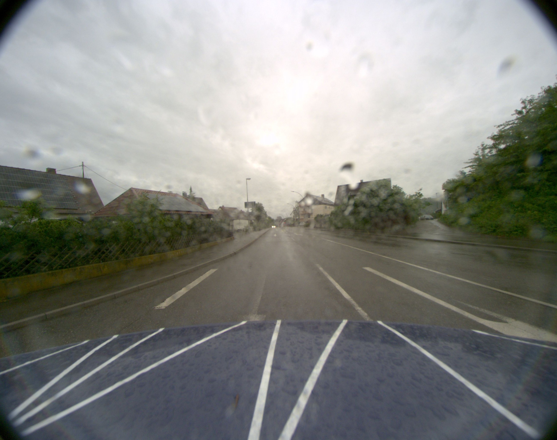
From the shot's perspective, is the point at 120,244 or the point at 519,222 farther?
the point at 519,222

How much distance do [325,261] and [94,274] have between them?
25.0 ft

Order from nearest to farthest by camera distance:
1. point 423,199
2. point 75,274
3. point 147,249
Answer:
point 75,274, point 147,249, point 423,199

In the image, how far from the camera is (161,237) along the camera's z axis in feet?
26.7

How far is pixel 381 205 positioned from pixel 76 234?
2162 cm

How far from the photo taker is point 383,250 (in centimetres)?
1007

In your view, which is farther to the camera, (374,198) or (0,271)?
(374,198)

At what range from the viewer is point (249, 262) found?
8.23 meters

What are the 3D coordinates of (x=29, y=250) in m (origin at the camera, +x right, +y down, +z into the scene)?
(-6.06, 0.68, 4.73)

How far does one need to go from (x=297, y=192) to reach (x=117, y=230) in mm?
48491

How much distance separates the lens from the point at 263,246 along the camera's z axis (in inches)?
530

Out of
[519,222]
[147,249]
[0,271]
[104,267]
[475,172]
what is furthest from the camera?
[475,172]

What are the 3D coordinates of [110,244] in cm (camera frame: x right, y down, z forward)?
(-533, 69, 615)

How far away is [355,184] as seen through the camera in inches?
1605

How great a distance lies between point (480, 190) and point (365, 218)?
1118 cm

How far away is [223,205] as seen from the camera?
240 feet

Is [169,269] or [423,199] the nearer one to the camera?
[169,269]

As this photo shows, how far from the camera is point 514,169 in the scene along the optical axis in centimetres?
1241

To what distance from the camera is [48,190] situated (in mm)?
21058

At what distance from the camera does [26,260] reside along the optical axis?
15.6 ft

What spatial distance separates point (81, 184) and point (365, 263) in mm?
33161

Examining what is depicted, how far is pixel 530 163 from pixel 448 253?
9182mm

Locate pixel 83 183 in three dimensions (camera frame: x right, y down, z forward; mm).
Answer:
(-24651, -4897, 24631)
